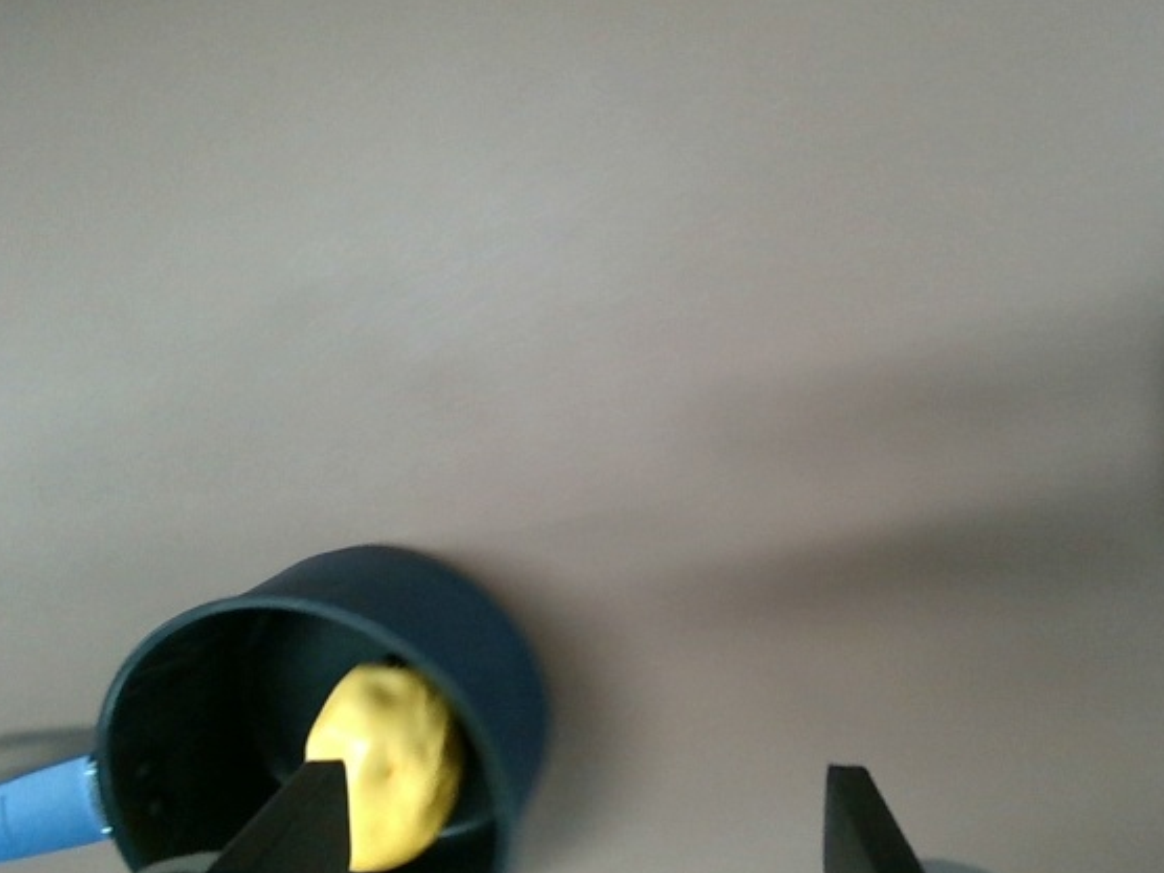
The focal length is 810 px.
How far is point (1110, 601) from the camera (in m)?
0.326
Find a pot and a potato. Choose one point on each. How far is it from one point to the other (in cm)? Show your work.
Pot: pixel (497, 696), depth ≈ 32.5 cm
Potato: pixel (384, 760), depth ≈ 33.3 cm
Difference in the image plane ≈ 5.6 cm
Depth difference = 33.3 − 32.5 = 0.8 cm
Straight-line distance = √(difference in the image plane² + depth difference²) = √(5.6² + 0.8²) = 5.7 cm
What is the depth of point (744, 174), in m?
0.311
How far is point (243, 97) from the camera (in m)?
0.333
